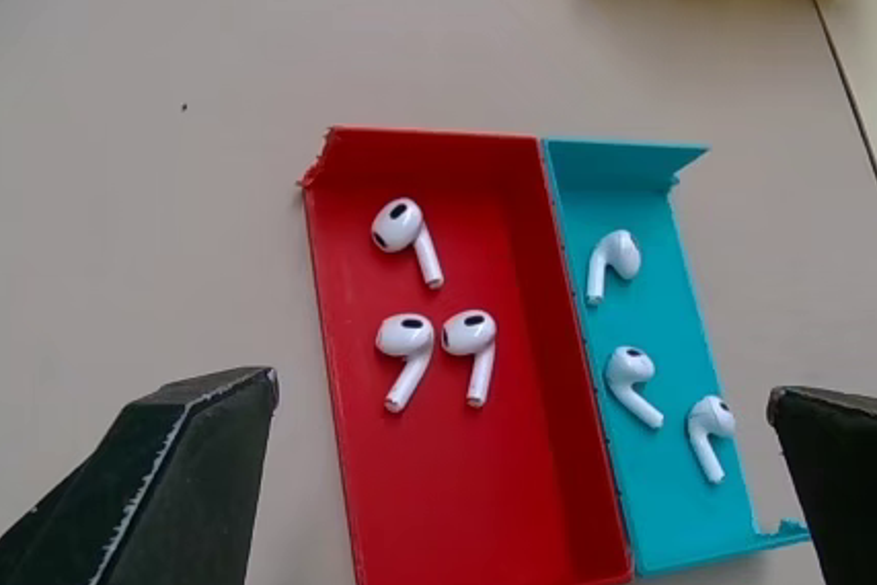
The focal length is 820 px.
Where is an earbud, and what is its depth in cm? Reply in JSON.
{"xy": [631, 368], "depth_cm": 28.0}
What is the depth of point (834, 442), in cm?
8.9
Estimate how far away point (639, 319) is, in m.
0.300
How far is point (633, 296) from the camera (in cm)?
30.2
